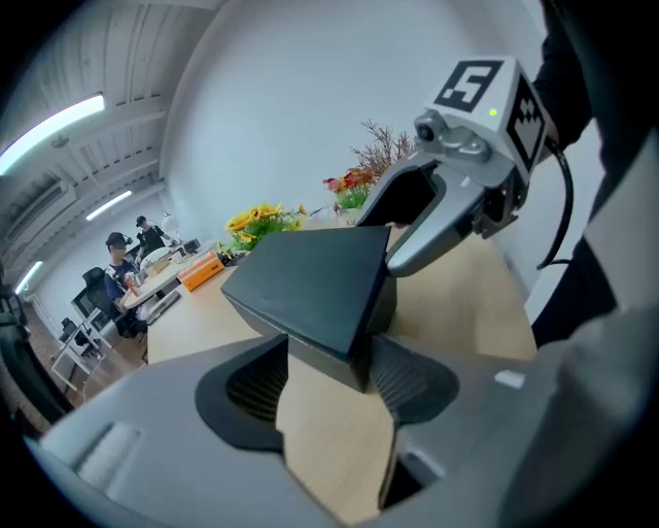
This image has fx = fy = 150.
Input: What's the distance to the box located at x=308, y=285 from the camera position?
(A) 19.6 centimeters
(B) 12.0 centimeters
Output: B
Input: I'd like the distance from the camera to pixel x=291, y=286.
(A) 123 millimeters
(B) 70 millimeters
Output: A
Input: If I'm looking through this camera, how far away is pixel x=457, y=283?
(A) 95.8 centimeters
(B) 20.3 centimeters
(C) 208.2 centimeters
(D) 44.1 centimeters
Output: B
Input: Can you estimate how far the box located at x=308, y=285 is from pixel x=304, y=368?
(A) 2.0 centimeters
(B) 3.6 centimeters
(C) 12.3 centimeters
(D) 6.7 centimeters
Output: C
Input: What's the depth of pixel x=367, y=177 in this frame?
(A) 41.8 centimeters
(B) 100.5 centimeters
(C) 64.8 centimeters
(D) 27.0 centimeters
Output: A
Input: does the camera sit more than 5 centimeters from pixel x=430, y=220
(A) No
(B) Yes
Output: B
